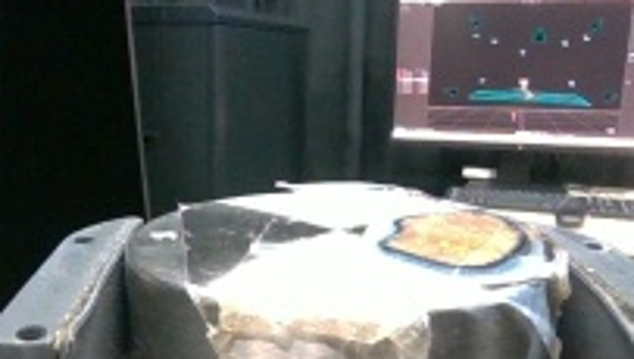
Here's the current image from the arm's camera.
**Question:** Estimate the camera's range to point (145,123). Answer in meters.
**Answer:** 1.64 m.

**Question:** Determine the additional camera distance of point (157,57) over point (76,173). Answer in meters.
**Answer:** 0.40 m.

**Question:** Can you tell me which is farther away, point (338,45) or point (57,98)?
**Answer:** Point (338,45).

